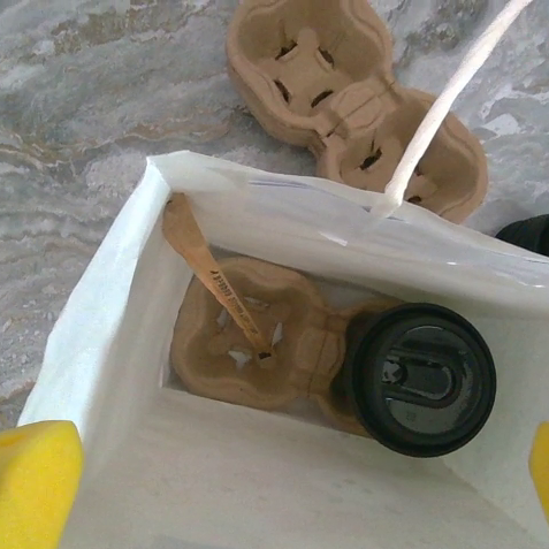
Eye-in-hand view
Prompt: Using a camera frame where z increases straight out from the lens, is the z value of the brown cardboard carrier located at (242, 345) smaller than that of the wooden stirrer located at (211, 276)?
Response: No.

Prompt: Which wording, closer to or farther from, turns 'the wooden stirrer located at (211, 276) is ___ the lens than the brown cardboard carrier located at (242, 345)' into an incorrect statement?
Response: Farther from.

Prompt: From the camera's view, which side of the wooden stirrer located at (211, 276) should I push, left or right, to slide it toward the takeout coffee located at (420, 378)?
Response: Left.

Prompt: Would panning the wrist camera slightly left bring the open white paper bag located at (98, 345) nearer the image centre?
Response: Yes.

Prompt: If the photo were rotated 180 degrees, would the takeout coffee located at (420, 378) be to the left or right of the wooden stirrer located at (211, 276)?
Response: Left.

Prompt: Which half of the photo, left or right, would you crop off to keep the part of the open white paper bag located at (98, 345)?
Response: Right.

